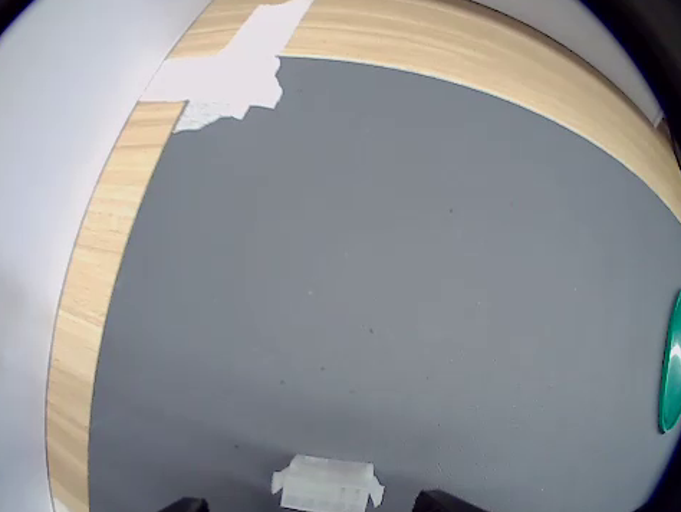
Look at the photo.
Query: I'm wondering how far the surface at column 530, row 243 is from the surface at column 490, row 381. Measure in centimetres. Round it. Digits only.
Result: 5
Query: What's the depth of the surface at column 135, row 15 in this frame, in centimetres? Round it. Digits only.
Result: 12
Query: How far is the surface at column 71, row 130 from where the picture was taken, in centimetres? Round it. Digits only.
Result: 12
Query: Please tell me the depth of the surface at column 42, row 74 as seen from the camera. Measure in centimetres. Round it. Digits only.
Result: 8
